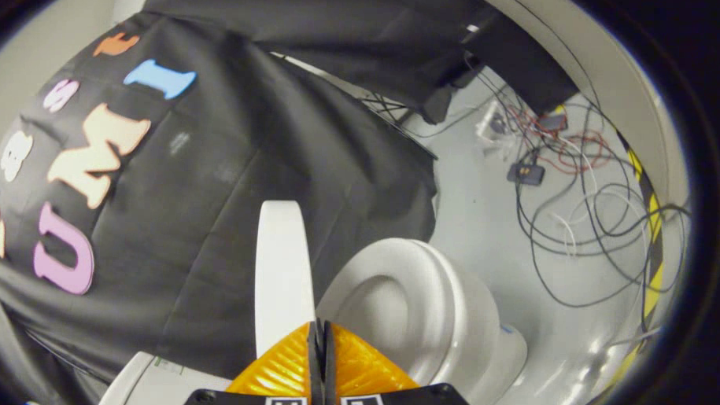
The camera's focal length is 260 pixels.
How far is pixel (207, 337) from where the picture was taken (millimetres)? Digits only.

564

Tell me how far into the scene pixel (447, 189) sits, measured from the camera. Measure in millimetres. Digits only.

903

Compute the depth of the grey floor seen at (479, 215) in camera coordinates. Measure in millimetres. Digits only.

705

For this image, determine the depth of the small black box seen at (525, 172). Measure in millimetres. Digits only.

595

From where the camera stands, is pixel (403, 47) or pixel (526, 206) closer?

pixel (526, 206)

What distance is pixel (291, 81) from the camera at (millimetres)? Digits only.

840

